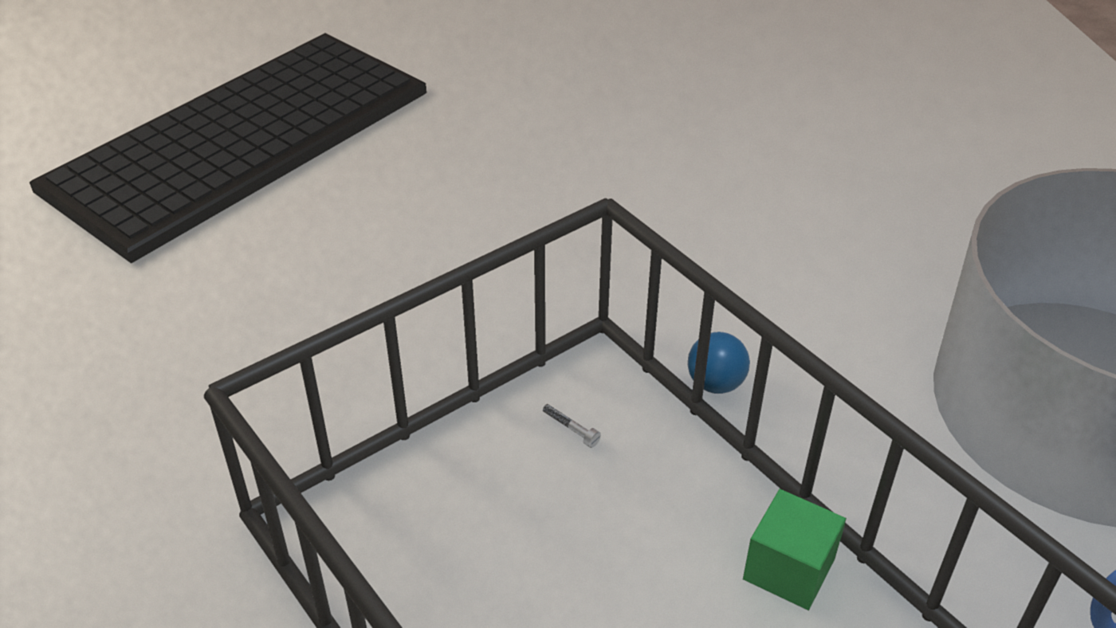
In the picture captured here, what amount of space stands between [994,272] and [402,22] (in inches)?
23.67

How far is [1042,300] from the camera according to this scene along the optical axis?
2.673 ft

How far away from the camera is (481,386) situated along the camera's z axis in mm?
746

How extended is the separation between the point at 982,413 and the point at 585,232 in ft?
1.05

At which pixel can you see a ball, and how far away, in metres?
[722, 363], 0.730 metres

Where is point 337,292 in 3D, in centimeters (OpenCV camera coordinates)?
(-15.6, -1.5, 82.8)

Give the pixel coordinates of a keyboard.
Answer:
(224, 145)

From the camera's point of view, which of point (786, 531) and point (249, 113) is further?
point (249, 113)

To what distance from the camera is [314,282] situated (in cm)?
83.6

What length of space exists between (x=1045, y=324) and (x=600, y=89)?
0.42 metres

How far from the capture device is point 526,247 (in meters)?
0.69

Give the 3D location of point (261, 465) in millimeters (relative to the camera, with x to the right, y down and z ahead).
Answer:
(-145, 74, 569)

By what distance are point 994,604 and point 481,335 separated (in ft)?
1.18

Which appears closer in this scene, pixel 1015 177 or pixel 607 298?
pixel 607 298

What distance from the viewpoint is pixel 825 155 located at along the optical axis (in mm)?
953

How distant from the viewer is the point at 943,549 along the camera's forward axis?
0.67 meters

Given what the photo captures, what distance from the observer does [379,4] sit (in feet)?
3.72

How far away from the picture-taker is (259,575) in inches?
25.78

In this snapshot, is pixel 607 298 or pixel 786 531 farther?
pixel 607 298
